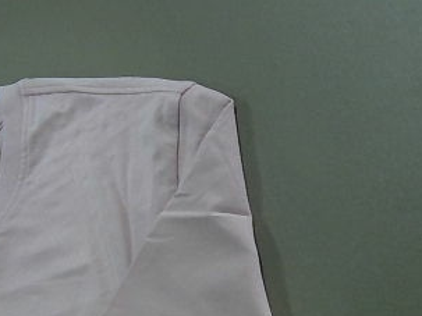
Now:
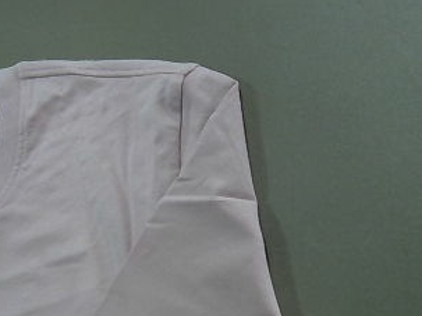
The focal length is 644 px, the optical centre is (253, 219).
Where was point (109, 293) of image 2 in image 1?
[110, 305]
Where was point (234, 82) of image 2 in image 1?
[229, 100]
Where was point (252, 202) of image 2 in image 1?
[247, 217]
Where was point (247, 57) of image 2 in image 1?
[241, 76]
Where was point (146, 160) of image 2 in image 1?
[145, 176]
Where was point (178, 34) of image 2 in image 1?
[175, 52]
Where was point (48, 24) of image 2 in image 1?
[48, 42]
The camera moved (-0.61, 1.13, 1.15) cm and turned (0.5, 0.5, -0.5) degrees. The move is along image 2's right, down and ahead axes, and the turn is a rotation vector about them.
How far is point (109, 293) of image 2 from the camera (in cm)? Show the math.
Same point in image 1: (110, 305)
Lens distortion: small
Corrected for the turn = (110, 305) rotated by (-0.5, -0.5, 0.5) degrees = (103, 310)
Parallax in y = 310 - 293 = 17 px
Pixels from centre = 310 - 219 = 91 px
Depth = (focal length × move down - pixels from centre × move ahead) / parallax = (644 × 1.13 - 91 × 1.15) / 17 = (727.72 - 104.65) / 17 = 623.07 / 17 = 36.7 cm
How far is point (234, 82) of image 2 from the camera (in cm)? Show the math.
Same point in image 1: (229, 100)
Lens distortion: small
Corrected for the turn = (229, 100) rotated by (-0.5, -0.5, 0.5) degrees = (224, 106)
Parallax in y = 106 - 82 = 24 px
Pixels from centre = 106 - 219 = -113 px
Depth = (focal length × move down - pixels from centre × move ahead) / parallax = (644 × 1.13 - (-113) × 1.15) / 24 = (727.72 - (-129.95)) / 24 = 857.67 / 24 = 35.7 cm
